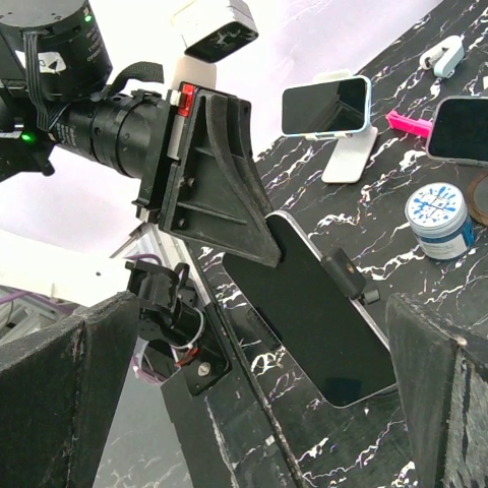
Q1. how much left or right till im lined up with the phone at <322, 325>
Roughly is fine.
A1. 0.04 metres right

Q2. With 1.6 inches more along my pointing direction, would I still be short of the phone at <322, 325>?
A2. yes

